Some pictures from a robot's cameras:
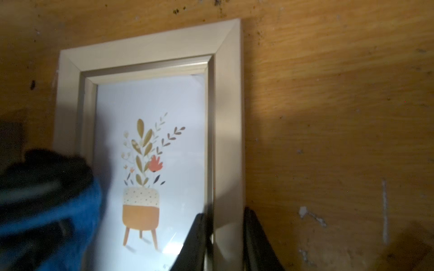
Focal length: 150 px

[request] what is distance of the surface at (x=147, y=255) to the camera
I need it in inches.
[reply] 4.1
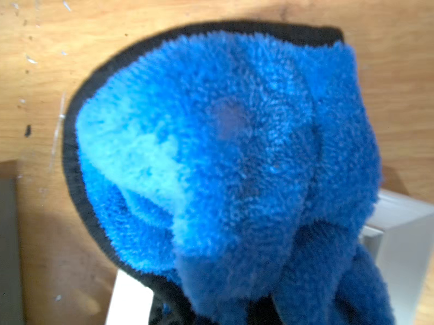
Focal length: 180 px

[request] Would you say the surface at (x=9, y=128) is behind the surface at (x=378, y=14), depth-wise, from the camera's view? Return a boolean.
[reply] true
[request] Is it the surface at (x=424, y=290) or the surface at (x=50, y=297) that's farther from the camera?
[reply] surface at (x=50, y=297)
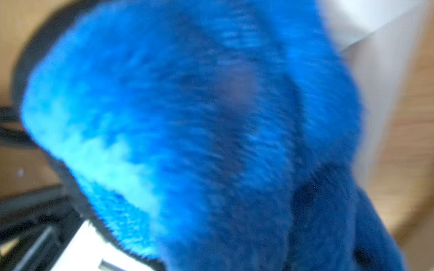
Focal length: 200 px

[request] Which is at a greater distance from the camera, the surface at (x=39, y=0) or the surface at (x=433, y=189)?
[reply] surface at (x=39, y=0)
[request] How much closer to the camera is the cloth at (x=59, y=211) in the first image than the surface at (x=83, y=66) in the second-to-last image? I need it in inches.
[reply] 2.3
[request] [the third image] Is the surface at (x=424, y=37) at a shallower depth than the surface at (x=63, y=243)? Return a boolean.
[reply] true
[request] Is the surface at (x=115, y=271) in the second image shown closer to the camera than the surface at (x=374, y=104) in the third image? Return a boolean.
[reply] false
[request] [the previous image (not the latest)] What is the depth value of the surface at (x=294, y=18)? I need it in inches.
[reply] 4.1
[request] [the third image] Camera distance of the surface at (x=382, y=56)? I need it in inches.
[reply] 3.6
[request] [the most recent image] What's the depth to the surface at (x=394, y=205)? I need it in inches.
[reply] 3.7
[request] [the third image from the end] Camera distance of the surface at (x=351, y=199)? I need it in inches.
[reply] 3.4
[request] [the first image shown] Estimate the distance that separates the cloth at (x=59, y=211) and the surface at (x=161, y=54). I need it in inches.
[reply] 4.1
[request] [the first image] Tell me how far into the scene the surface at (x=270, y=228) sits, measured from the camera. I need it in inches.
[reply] 3.7
